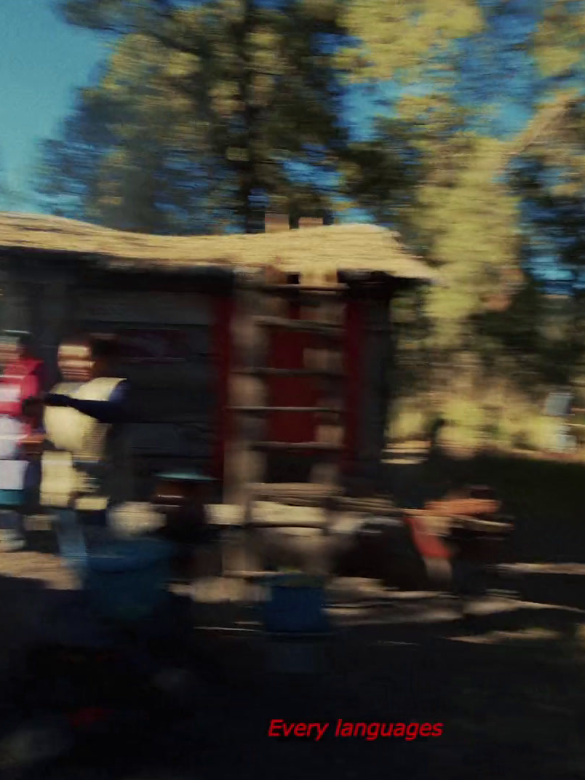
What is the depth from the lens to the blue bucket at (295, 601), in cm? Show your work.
Edge pixels: (262, 604), (326, 604)
True span parallel to the image plane ≈ 32.0 cm
Apparent span = 326 - 262 = 64 px
Focal length ≈ 870 px
Depth = focal length × true span / apparent span = 870 × 32.0 / 64 = 435.0 cm
